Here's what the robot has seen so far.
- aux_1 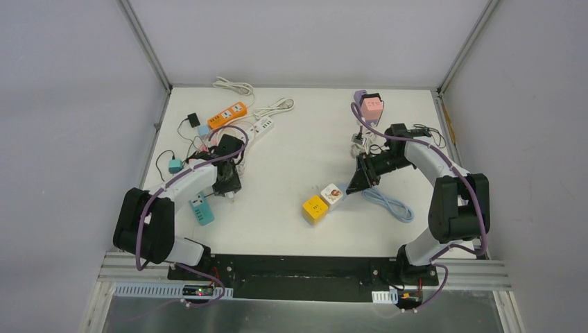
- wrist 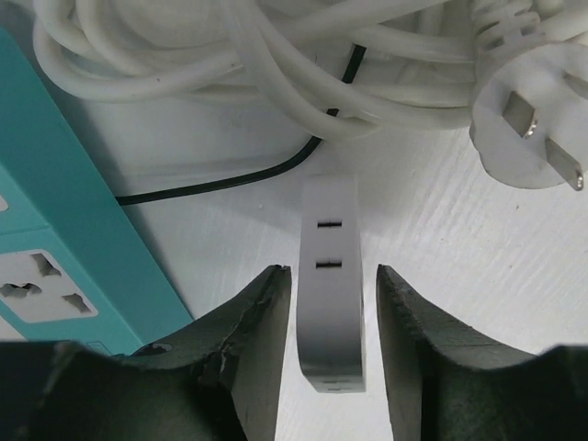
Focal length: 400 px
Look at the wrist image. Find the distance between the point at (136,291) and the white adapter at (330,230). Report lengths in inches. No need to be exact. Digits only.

4

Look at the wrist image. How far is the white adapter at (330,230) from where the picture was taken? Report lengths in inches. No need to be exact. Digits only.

5

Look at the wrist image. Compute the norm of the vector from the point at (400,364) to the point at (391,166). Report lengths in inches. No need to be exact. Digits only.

3

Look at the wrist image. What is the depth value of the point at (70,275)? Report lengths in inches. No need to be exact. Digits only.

6

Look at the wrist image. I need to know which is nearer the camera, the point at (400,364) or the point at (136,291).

point at (400,364)

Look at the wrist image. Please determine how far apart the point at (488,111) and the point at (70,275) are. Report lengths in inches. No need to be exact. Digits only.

6

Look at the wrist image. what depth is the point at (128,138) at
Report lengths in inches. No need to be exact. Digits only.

6

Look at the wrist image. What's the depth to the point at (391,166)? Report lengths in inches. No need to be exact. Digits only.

6

